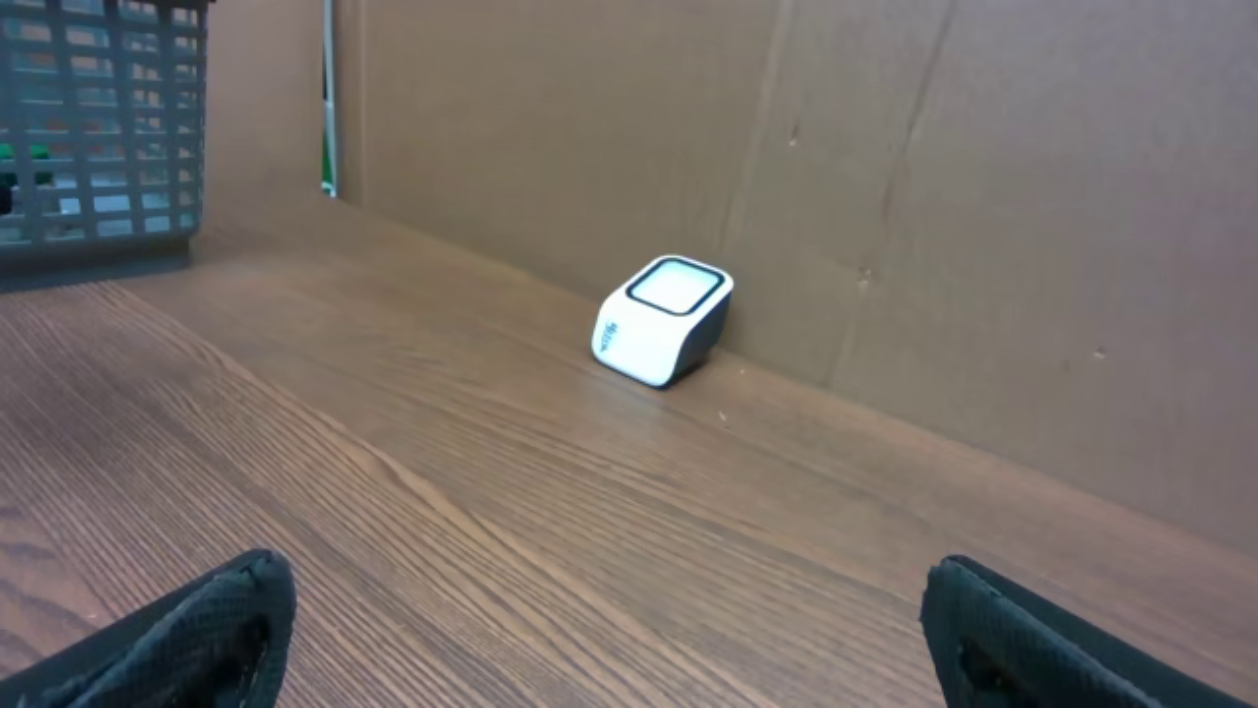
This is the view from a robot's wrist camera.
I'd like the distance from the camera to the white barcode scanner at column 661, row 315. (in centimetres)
57 cm

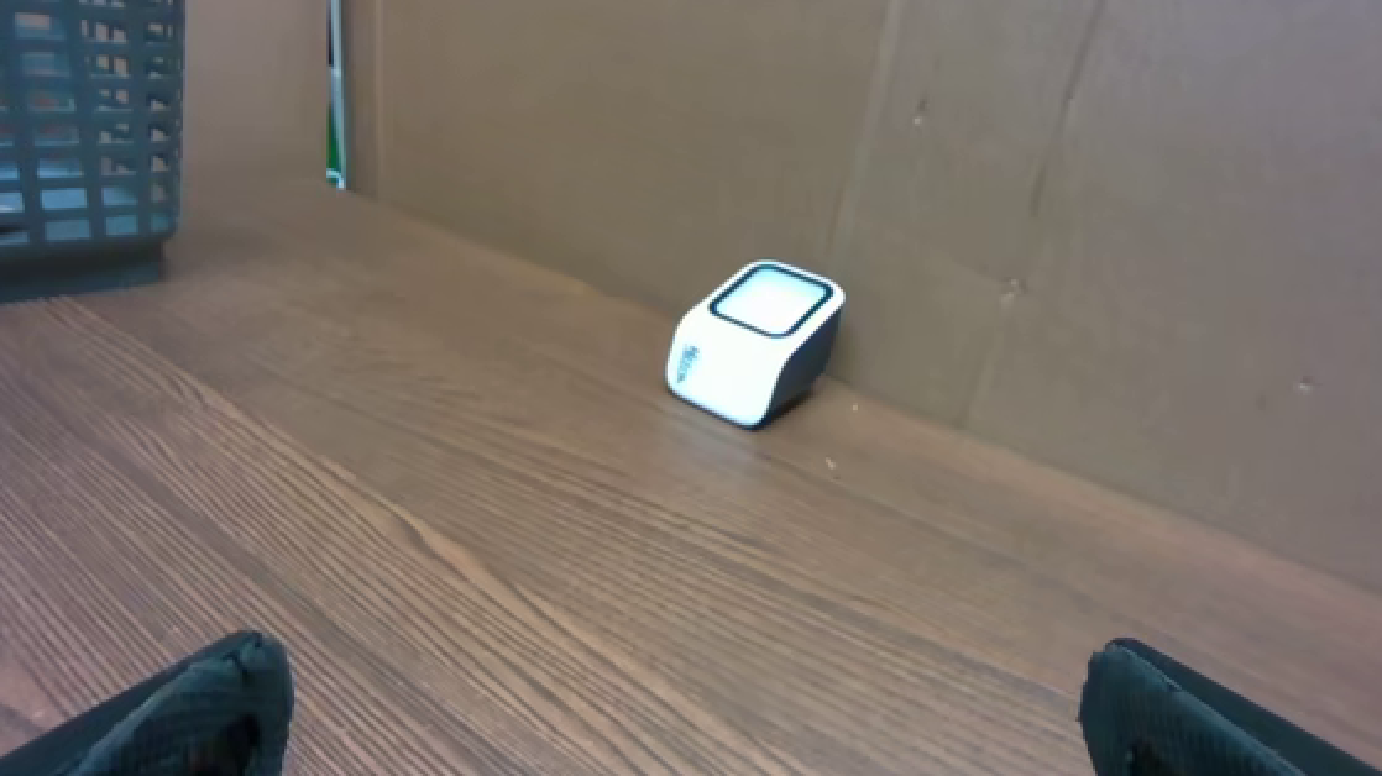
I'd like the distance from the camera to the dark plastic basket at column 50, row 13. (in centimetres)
51 cm

